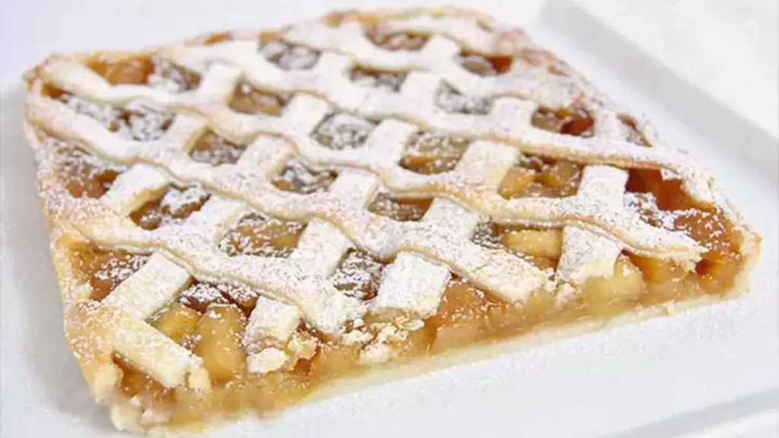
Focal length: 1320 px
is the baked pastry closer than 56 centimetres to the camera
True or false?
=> True.
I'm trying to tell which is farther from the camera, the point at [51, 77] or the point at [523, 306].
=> It would be the point at [51, 77].
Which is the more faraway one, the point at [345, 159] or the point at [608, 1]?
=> Probably the point at [608, 1].
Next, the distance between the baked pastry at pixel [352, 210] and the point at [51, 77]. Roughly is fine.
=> 13 centimetres or so.
